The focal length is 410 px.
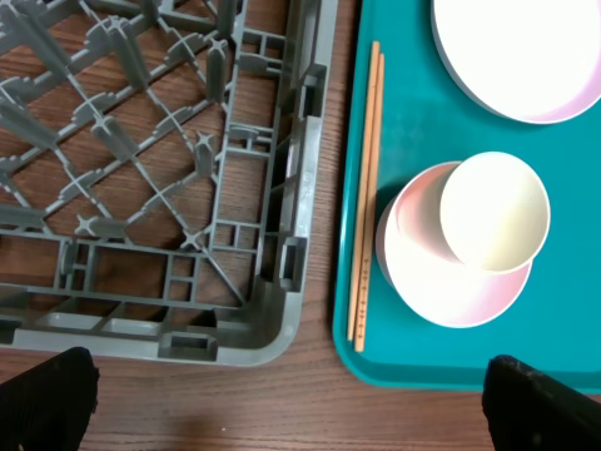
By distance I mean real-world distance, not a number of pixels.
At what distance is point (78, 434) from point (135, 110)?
0.825ft

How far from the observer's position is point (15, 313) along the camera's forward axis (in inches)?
8.25

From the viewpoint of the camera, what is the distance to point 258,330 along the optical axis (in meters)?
0.239

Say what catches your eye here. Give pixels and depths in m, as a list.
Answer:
- grey dish rack [142, 188]: 0.291 m

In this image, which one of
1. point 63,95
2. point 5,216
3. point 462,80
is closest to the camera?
point 5,216

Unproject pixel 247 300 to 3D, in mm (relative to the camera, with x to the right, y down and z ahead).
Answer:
(-39, 54, 295)

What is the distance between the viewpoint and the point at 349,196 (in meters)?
0.317

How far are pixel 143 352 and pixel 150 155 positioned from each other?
15.2cm

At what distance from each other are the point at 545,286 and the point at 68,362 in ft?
1.281

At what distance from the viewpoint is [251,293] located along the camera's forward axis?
11.67 inches

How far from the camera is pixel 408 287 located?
284 millimetres

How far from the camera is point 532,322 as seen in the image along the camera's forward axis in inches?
14.28

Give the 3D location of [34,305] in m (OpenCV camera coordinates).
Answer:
(-0.178, 0.053, 0.266)

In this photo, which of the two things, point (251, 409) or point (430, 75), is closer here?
point (251, 409)

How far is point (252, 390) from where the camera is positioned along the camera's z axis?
30.8 cm

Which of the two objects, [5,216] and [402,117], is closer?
[5,216]

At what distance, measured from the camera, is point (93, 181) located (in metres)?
0.273

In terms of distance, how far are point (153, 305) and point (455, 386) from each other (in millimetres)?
242
